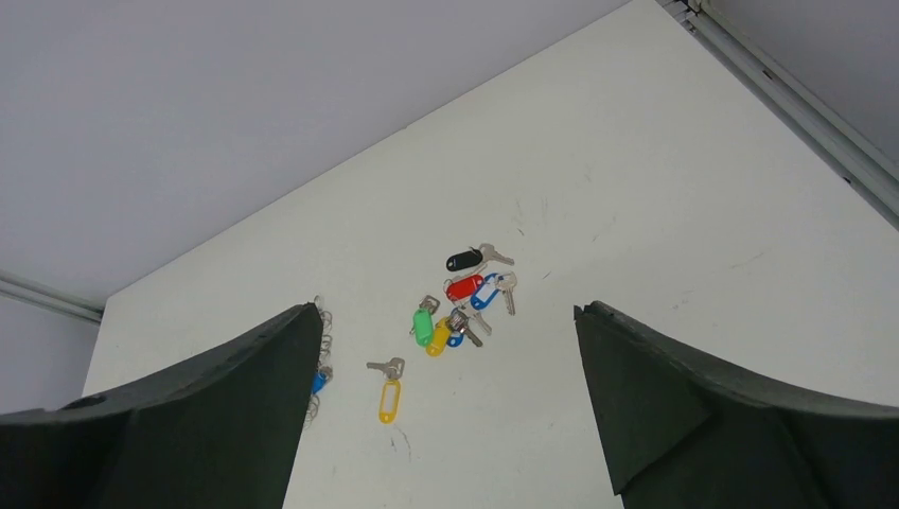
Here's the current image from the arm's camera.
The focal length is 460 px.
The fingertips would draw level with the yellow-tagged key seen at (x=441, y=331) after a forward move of 18.6 centimeters.
